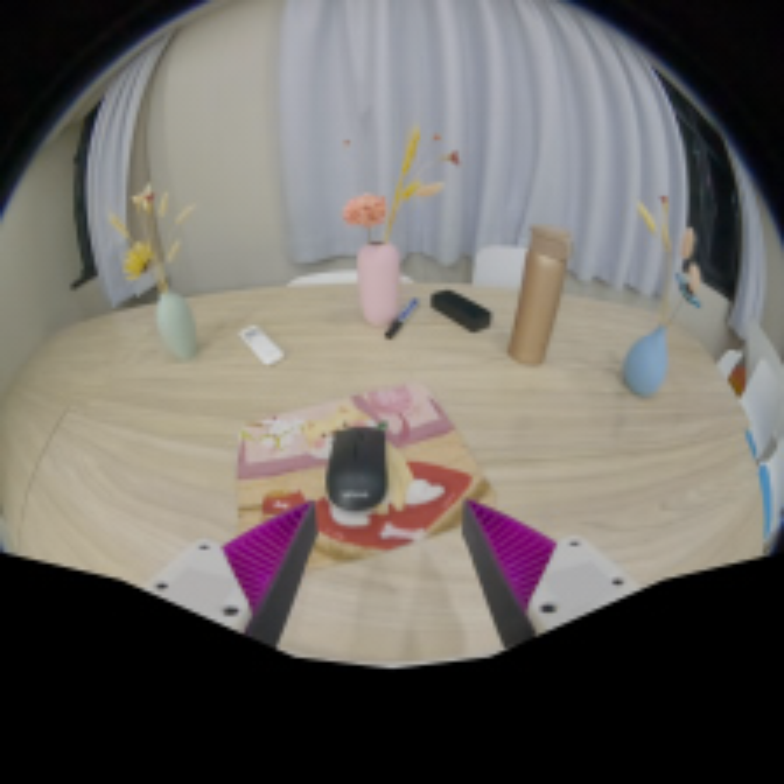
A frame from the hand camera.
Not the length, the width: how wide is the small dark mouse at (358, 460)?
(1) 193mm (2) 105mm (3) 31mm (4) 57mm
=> (4) 57mm
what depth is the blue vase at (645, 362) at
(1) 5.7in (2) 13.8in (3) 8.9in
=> (2) 13.8in
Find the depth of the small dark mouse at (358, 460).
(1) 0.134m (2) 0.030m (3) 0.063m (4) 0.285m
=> (4) 0.285m
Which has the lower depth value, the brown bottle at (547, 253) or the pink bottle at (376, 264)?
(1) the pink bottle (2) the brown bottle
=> (2) the brown bottle
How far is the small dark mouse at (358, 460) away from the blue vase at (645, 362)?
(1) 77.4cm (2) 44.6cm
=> (2) 44.6cm
